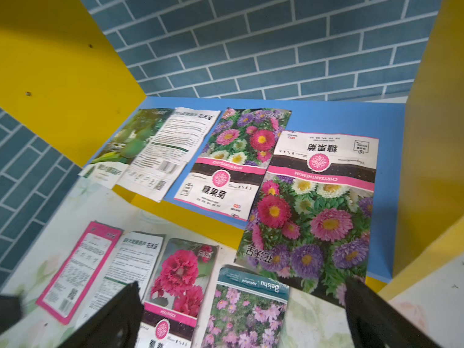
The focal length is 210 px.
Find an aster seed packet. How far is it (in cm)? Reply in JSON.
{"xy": [305, 242], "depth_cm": 19.9}
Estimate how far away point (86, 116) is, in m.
0.388
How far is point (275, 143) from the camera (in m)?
0.280
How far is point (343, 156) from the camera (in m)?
0.242
